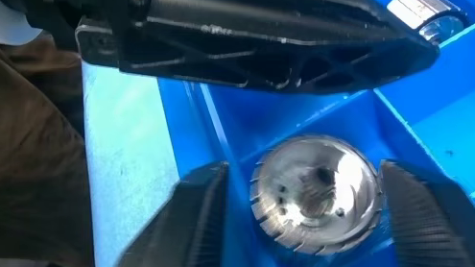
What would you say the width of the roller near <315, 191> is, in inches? Probably around 1.6 in.
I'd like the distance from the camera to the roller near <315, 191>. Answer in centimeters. About 11.9 cm from the camera.
